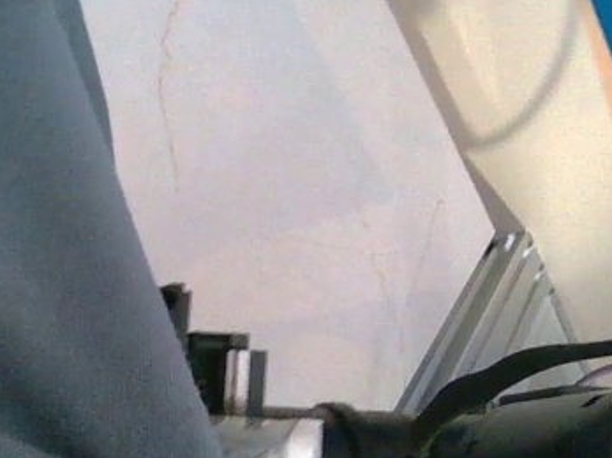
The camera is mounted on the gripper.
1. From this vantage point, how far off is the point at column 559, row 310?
Somewhere near 75.2 centimeters.
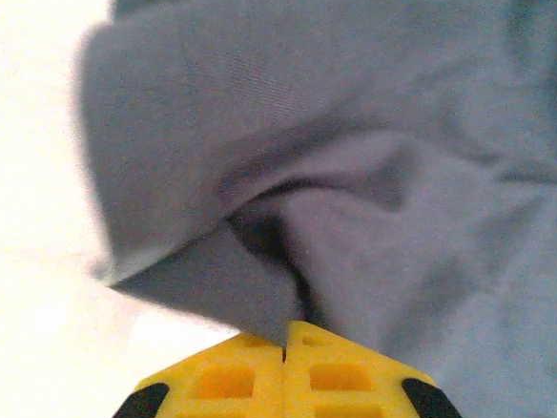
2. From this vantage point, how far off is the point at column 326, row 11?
Somewhere near 11.1 centimeters.
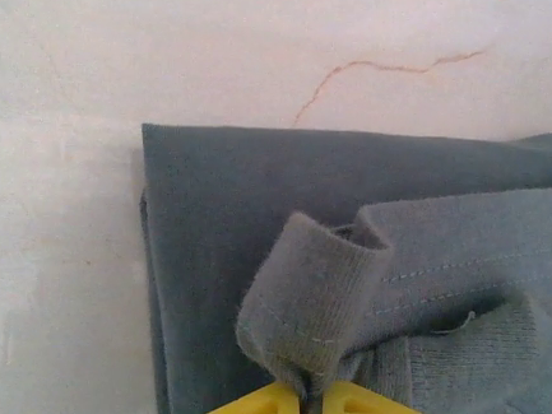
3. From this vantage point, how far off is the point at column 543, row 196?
Somewhere near 14.7 centimeters.
